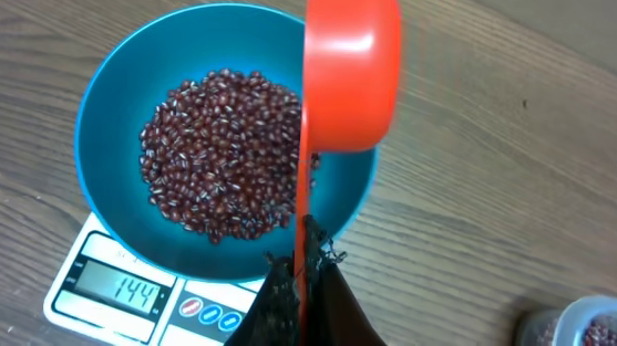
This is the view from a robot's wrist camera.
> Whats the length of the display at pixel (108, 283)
around 0.051 m
